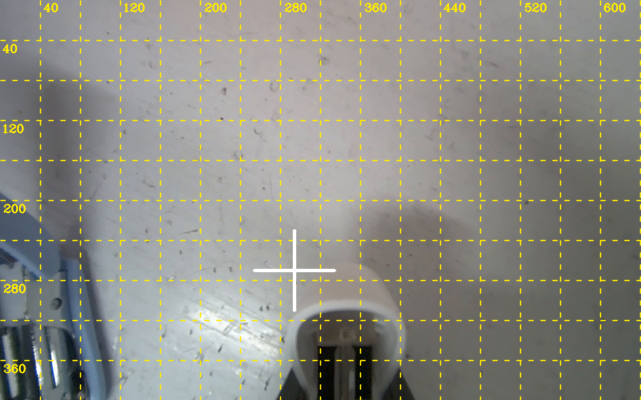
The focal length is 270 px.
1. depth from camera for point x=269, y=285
about 10.6 cm
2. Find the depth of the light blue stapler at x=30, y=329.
about 9.9 cm
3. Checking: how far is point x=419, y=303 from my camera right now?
about 9.9 cm
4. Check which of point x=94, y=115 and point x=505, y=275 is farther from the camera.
point x=94, y=115
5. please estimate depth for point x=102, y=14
about 12.0 cm
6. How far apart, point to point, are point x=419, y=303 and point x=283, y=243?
about 5.6 cm
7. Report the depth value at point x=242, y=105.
about 11.1 cm
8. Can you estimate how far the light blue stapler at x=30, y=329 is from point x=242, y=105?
about 10.2 cm
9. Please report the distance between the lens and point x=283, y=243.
about 10.6 cm
